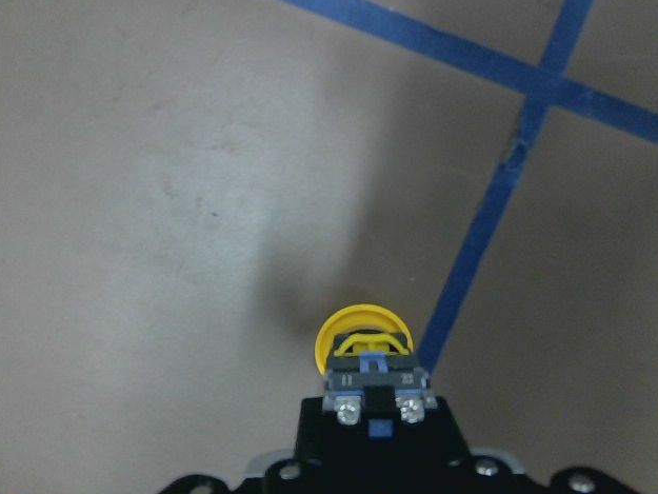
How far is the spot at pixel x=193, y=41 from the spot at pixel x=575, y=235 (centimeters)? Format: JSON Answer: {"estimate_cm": 16.3}
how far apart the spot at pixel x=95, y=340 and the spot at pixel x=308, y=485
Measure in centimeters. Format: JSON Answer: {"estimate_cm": 13.0}
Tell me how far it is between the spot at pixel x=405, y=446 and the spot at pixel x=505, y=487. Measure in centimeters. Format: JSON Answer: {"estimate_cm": 2.7}
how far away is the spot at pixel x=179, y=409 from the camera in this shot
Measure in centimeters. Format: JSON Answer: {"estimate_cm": 20.7}
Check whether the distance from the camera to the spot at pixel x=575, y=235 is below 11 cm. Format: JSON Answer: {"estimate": false}
